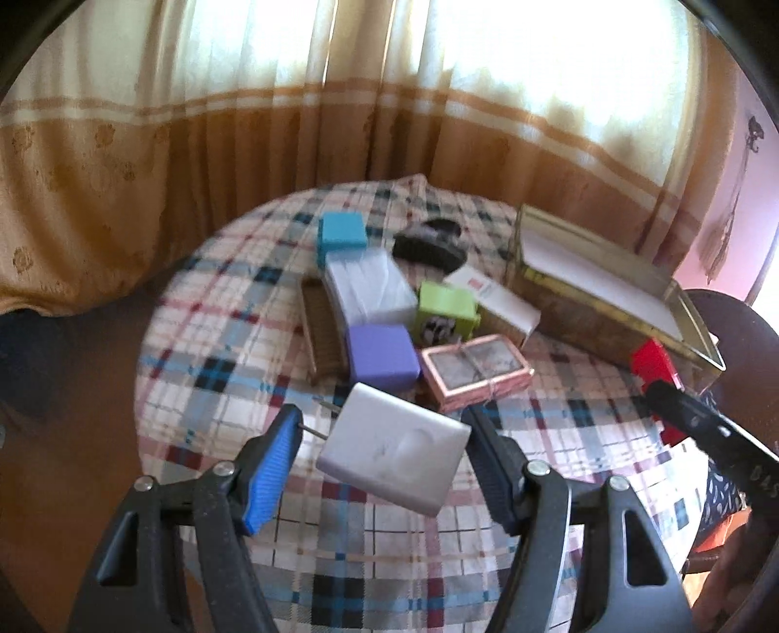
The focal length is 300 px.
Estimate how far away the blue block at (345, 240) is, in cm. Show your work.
Physical size ≈ 4.2 cm
Edges: (317, 240), (367, 240)
Size in pixels = 367 - 317 = 50 px
Distance = focal length × physical size / size in pixels = 300 × 4.2 / 50 = 25.2 cm
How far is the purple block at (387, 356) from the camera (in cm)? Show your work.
Physical size ≈ 4.0 cm
Edges: (350, 362), (416, 353)
Size in pixels = √((416 - 350)² + (362 - 353)²) = 67 px
Distance = focal length × physical size / size in pixels = 300 × 4.0 / 67 = 17.9 cm
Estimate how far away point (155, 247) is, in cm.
87.5
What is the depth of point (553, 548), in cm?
4.4
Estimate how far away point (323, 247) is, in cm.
23.8
